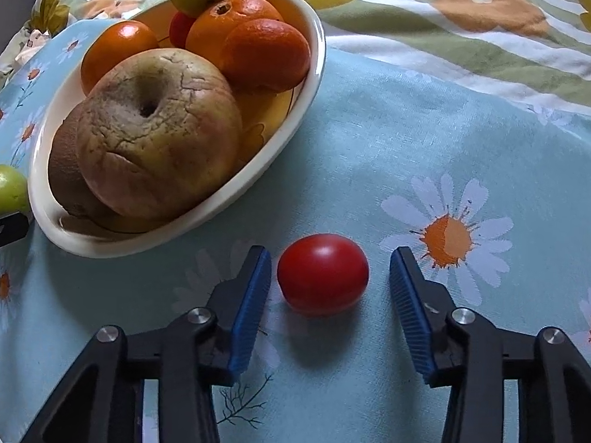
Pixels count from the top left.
Find the red tomato seen at (322, 271) in the image. Is the daisy cloth seen at (546, 218) to the right or left of it?
right
Is the red tomato seen at (322, 271) too wide to fit between gripper fingers opened all the way to 2 cm? Reply YES or NO.
YES
